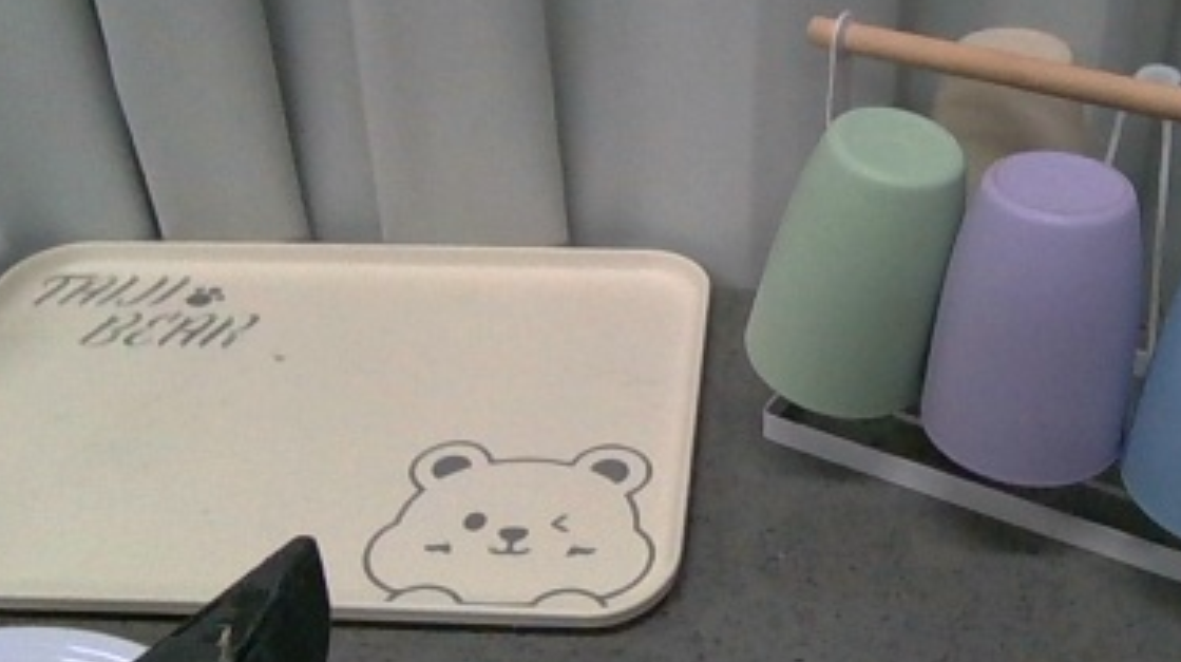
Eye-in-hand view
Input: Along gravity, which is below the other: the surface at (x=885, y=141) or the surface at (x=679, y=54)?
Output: surface at (x=679, y=54)
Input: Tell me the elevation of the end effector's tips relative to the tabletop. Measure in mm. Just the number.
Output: 287
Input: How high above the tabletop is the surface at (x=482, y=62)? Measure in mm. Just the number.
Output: 129
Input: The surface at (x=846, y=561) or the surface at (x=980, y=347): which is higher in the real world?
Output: surface at (x=980, y=347)
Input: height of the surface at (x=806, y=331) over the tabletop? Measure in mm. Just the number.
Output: 89
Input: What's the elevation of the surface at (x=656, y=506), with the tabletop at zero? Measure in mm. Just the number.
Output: 0
